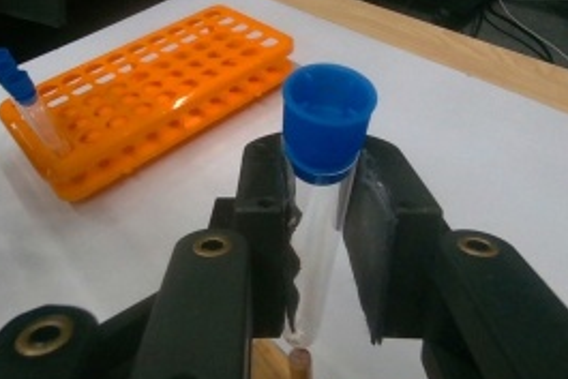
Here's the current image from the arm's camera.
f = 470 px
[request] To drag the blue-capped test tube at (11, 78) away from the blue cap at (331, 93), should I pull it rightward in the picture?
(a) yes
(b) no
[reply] b
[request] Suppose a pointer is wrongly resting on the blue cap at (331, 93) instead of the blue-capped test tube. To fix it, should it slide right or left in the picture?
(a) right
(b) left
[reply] b
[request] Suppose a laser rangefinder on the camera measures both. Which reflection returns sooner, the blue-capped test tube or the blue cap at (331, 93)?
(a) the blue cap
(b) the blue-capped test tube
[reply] a
